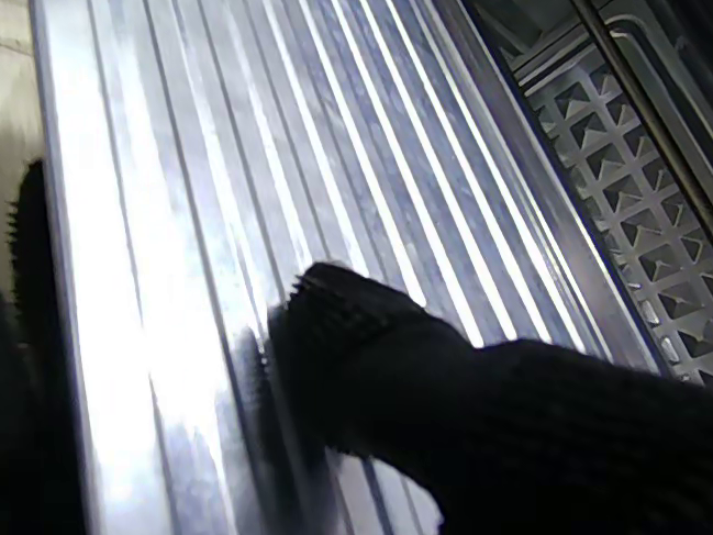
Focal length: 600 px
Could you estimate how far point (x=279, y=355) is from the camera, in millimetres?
That's 110 millimetres.
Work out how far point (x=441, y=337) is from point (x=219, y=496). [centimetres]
That's roughly 4.0 centimetres.
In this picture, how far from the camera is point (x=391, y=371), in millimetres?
Somewhere near 85 millimetres.
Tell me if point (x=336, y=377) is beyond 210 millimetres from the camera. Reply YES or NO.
NO
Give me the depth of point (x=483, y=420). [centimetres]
Maybe 7.2 centimetres.
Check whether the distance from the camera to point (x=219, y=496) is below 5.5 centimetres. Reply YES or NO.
NO
